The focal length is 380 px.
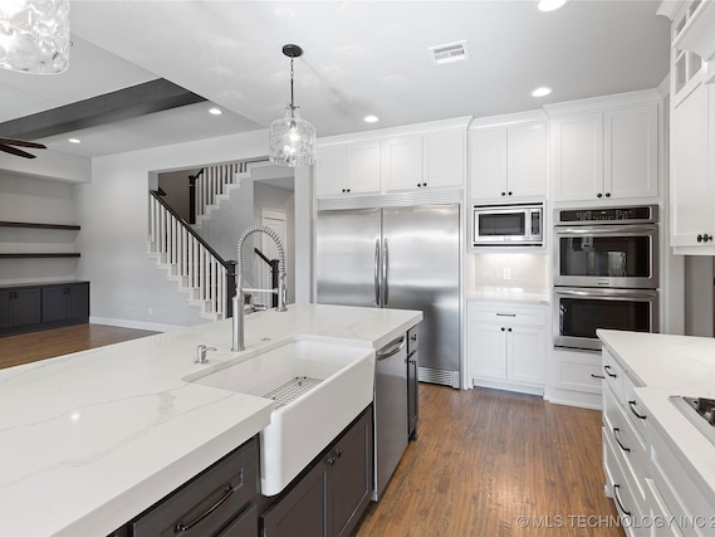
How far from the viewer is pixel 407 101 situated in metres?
3.42

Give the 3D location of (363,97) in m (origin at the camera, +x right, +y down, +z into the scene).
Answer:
(0.05, -1.49, 3.32)

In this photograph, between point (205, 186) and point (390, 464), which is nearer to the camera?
point (390, 464)

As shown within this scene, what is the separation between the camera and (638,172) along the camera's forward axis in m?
3.26

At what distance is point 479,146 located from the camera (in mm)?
3865

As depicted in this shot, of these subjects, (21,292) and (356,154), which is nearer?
(356,154)

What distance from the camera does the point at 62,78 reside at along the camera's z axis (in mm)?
3615

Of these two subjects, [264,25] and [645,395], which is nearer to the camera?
[645,395]

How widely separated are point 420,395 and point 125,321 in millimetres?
5636

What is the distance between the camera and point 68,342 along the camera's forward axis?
5504mm

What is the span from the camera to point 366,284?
165 inches

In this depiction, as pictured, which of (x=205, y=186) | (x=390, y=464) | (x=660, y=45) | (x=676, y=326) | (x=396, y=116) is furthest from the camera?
(x=205, y=186)

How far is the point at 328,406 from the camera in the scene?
1333 mm

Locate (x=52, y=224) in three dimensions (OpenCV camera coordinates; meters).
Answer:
(-5.57, -0.80, 6.74)

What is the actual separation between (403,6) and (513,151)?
2052 mm

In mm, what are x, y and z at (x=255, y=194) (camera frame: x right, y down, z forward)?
(-1881, -1362, 6937)

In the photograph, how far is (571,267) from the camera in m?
3.45

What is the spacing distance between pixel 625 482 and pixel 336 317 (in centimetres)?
166

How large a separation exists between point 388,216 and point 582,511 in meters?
2.88

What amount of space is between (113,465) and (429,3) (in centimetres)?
245

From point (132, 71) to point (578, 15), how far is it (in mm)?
3656

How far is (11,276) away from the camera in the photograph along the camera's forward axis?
249 inches

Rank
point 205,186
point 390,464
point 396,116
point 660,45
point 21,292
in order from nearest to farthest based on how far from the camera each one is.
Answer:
point 390,464
point 660,45
point 396,116
point 21,292
point 205,186
